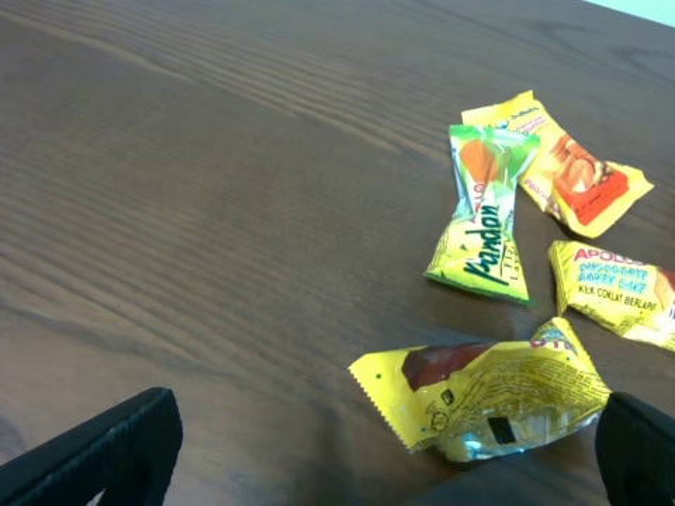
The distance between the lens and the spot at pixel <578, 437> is 19.9 centimetres.
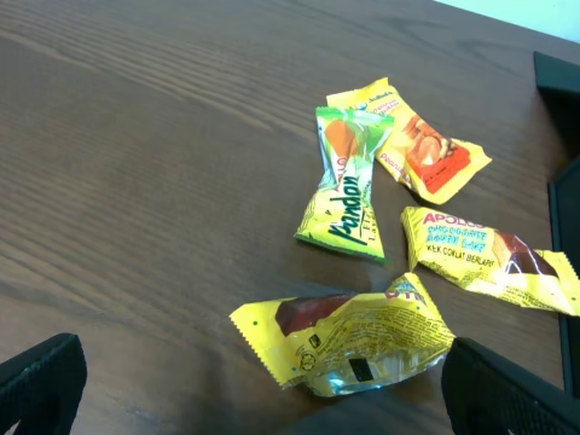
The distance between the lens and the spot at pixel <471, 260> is 24.5 centimetres.
